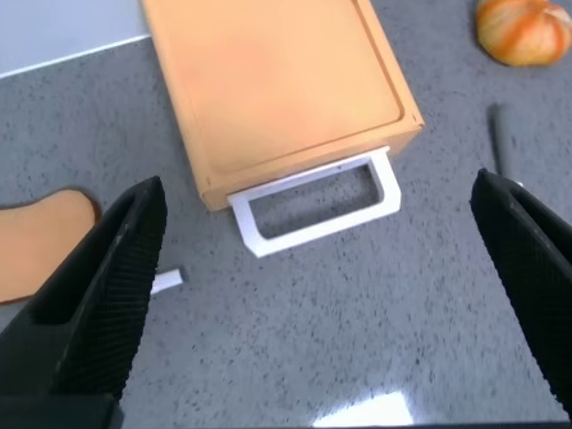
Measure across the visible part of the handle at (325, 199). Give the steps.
Physical span ≈ 14.4 cm
Opposite edges: (239, 227), (394, 178)
Span in pixels = sqrt((394 - 239)^2 + (227 - 178)^2) = 163 px
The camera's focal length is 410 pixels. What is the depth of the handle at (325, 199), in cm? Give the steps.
Depth = focal length * physical span / span in pixels = 410 * 14.4 / 163 = 36.2 cm
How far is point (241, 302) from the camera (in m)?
0.381
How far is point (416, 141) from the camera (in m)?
0.426
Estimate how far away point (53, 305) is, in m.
0.078
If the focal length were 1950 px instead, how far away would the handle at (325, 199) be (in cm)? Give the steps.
Depth = focal length * physical span / span in pixels = 1950 * 14.4 / 163 = 172.3 cm
